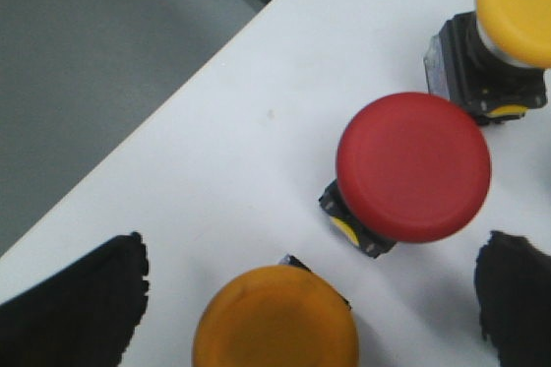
> Scanning the image from left to right, is the red button at pixel 413,162 passed before the yellow button at pixel 275,342?
no
> If you cut the photo vertically between the red button at pixel 413,162 and the yellow button at pixel 275,342, would the yellow button at pixel 275,342 be on the right-hand piece?
no
